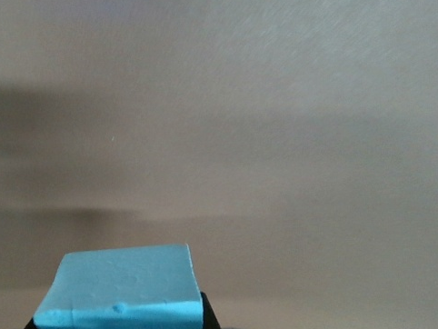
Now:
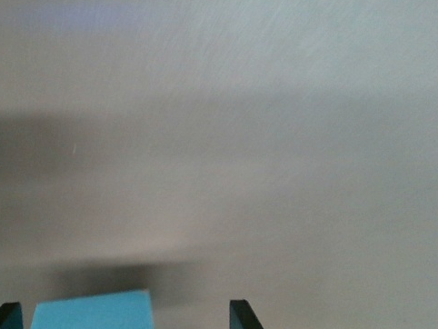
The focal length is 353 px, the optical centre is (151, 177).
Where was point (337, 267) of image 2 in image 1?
[294, 257]
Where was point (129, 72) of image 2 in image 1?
[158, 92]
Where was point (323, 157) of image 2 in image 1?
[292, 172]
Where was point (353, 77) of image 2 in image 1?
[322, 116]
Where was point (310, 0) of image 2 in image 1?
[296, 57]
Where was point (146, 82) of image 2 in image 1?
[169, 100]
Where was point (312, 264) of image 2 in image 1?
[275, 252]
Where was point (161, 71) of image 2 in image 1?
[181, 94]
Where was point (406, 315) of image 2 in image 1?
[344, 303]
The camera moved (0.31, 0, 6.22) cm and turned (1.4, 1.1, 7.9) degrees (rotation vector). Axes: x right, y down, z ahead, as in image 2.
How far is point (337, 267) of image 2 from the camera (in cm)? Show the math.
Same point in image 1: (294, 257)
Lens distortion: small
Corrected for the turn = (294, 257) rotated by (-1.4, -1.1, -7.9) degrees = (297, 245)
Parallax in x = 297 - 337 = -40 px
Pixels from centre = 297 - 151 = 146 px
Depth = (focal length * move right - pixels from centre * move ahead) / parallax = (353 * 0.31 - 146 * 6.22) / (-40) = (109.43 - 908.12) / (-40) = -798.69 / (-40) = 20.0 cm
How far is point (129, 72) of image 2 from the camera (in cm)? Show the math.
Same point in image 1: (158, 92)
Lens distortion: small
Corrected for the turn = (158, 92) rotated by (-1.4, -1.1, -7.9) degrees = (140, 101)
Parallax in y = 101 - 72 = 29 px
Pixels from centre = 101 - 177 = -76 px
Depth = (focal length * move down - pixels from centre * move ahead) / parallax = (353 * 0 - (-76) * 6.22) / 29 = (0 - (-472.72)) / 29 = 472.72 / 29 = 16.3 cm
